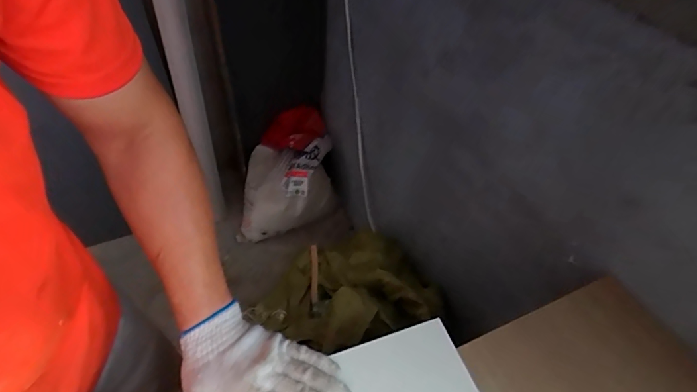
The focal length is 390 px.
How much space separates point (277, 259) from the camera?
1.45 m

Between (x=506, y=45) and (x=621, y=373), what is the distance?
1.484ft

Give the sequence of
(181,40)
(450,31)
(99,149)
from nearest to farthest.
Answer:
(99,149)
(450,31)
(181,40)

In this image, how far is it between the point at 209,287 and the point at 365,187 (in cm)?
87.1

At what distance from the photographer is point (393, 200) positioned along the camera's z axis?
1146 mm

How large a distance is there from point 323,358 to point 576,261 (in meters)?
0.42

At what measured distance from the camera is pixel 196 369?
0.40 m

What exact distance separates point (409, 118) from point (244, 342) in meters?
0.71

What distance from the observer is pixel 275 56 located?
1.50 metres

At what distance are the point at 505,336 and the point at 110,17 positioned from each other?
1.686 ft

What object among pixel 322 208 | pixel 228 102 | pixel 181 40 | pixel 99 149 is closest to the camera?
pixel 99 149

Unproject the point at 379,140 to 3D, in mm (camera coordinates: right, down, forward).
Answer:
(91, -161, 1131)

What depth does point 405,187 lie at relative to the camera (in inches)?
42.18

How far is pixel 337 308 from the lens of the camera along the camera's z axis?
0.81m

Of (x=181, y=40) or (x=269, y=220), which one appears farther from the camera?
(x=269, y=220)

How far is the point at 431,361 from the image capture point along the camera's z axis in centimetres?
44.7

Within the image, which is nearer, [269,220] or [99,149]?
[99,149]

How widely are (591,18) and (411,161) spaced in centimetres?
66.0

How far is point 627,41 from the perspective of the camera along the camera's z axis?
16.77 inches

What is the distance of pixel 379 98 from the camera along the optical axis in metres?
1.08

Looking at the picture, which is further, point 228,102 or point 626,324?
point 228,102

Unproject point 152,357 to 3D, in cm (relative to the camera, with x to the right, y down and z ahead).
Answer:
(-30.2, 24.9, 60.7)

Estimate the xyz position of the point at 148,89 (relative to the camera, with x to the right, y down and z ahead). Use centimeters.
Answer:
(-18.2, -9.7, 35.8)
